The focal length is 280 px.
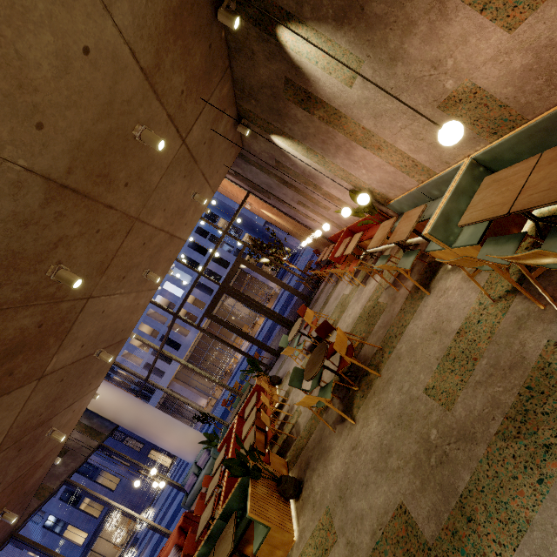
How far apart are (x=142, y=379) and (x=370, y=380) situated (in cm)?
1243

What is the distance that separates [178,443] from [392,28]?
14.4 m

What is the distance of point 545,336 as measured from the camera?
94.5 inches

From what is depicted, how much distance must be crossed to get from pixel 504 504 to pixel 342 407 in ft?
9.56

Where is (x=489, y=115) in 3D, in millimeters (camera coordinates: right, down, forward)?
(2309, -1785, 3047)

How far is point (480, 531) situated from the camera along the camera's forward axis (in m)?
2.07

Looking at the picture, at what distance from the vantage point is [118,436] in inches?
1674

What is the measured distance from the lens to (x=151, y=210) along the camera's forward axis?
4.88 meters

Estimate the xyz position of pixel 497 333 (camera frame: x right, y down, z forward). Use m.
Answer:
(2.23, 0.56, 2.84)

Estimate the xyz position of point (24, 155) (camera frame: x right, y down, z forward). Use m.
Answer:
(-2.15, -1.04, 2.36)

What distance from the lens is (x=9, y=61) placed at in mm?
1915

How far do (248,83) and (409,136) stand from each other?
2.91 meters

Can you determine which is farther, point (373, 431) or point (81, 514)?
point (81, 514)

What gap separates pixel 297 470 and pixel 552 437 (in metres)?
4.24

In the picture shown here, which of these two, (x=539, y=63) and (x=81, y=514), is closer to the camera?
(x=539, y=63)

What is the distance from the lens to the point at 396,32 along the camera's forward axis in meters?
2.79

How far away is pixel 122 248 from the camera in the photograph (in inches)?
184

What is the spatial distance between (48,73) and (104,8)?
0.74 metres

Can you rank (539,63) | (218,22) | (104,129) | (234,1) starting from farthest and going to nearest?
(218,22), (234,1), (104,129), (539,63)

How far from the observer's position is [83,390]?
6.54 m

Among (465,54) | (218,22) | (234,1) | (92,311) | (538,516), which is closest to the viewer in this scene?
(538,516)

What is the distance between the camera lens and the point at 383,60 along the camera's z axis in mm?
3131

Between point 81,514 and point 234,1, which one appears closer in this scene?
point 234,1
